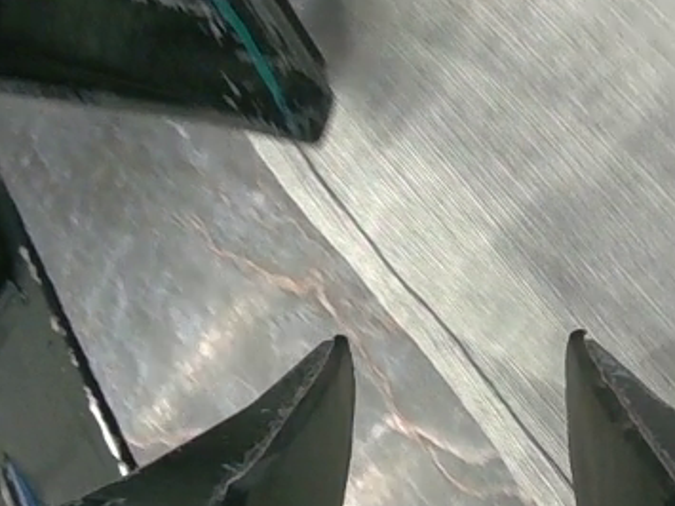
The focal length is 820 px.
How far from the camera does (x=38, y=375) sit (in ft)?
1.130

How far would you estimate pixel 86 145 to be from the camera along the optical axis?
12.80 inches

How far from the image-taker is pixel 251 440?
3.87 inches

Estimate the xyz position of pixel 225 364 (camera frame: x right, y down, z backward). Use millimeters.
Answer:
(-35, 36, -272)

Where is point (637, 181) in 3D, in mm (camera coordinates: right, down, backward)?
(67, -16, -175)

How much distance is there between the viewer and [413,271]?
0.219m

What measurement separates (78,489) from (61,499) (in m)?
0.013

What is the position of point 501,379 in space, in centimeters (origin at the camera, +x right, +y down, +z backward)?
(4.1, 3.1, -20.0)

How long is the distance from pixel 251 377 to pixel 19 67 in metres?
0.125

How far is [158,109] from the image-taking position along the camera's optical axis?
18.0 cm

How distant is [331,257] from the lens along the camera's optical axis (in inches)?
9.43

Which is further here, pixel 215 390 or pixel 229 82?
pixel 215 390

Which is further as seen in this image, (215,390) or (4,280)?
(4,280)

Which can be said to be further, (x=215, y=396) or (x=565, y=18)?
(x=215, y=396)

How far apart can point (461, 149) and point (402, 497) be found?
0.311 ft

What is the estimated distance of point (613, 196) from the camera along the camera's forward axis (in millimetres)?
179

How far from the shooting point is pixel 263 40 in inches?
6.98

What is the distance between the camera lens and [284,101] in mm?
184

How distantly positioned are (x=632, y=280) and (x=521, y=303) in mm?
29

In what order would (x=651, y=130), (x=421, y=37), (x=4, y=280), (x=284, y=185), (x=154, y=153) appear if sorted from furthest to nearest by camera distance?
(x=4, y=280) → (x=154, y=153) → (x=284, y=185) → (x=421, y=37) → (x=651, y=130)

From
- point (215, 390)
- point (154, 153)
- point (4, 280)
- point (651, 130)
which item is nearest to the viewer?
point (651, 130)
